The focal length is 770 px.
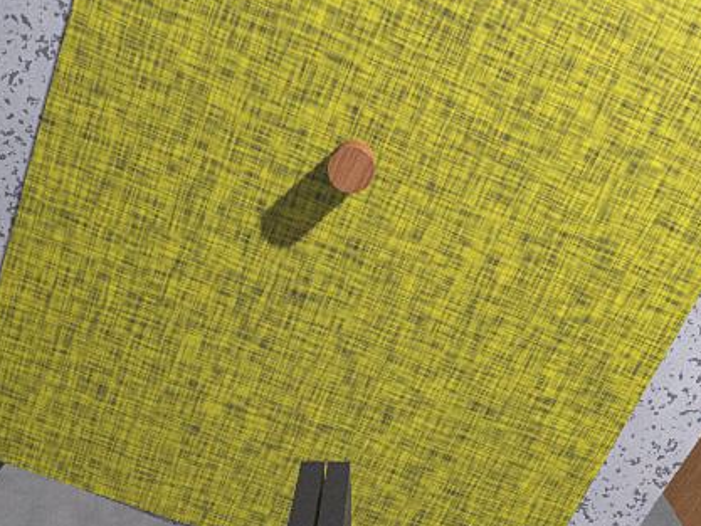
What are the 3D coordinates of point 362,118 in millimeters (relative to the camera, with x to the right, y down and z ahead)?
(6, -73, 393)

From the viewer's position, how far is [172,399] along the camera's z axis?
0.442m

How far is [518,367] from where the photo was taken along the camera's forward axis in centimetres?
42.8

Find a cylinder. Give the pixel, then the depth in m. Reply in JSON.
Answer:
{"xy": [352, 167], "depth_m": 0.377}

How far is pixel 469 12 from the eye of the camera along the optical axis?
37.7cm

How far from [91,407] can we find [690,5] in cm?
38.3

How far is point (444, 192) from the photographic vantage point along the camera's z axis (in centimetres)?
40.2

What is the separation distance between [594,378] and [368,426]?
0.432 feet

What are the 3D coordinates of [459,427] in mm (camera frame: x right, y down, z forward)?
(63, 96, 440)

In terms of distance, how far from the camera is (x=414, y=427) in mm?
441

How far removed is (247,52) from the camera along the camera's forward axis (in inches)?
15.24

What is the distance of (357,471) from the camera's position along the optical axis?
45.1 centimetres

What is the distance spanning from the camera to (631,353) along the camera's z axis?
0.423 metres
